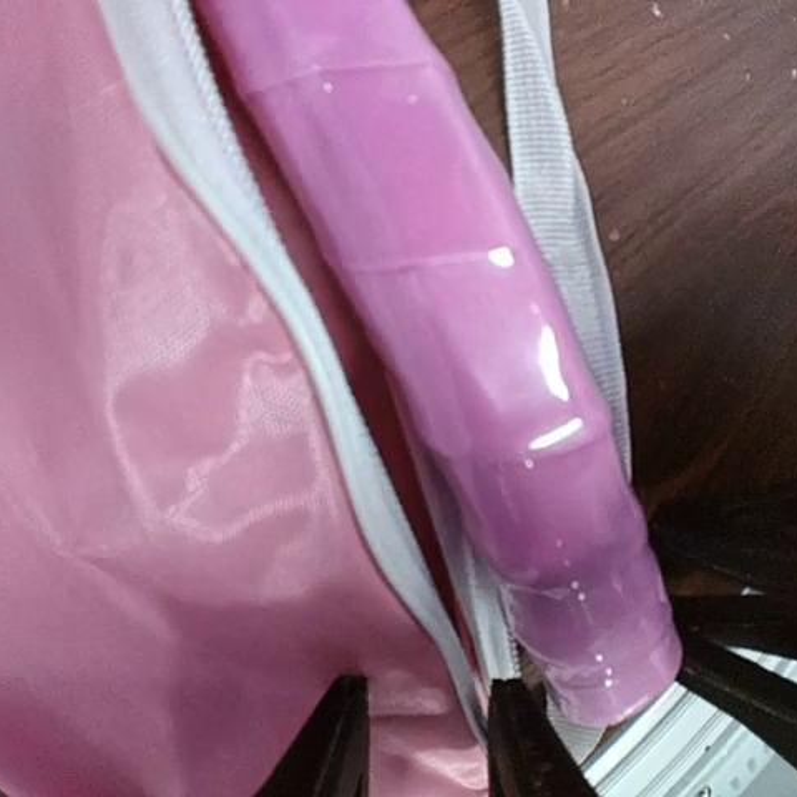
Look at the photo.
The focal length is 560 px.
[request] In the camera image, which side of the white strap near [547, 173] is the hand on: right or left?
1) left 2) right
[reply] 1) left
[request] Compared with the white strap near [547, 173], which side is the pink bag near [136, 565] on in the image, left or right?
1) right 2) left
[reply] 2) left
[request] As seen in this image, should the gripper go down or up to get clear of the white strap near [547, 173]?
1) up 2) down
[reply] 2) down
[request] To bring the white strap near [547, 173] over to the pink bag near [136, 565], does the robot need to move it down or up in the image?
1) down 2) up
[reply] 1) down
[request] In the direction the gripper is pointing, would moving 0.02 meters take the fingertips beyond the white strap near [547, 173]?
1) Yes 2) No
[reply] 2) No
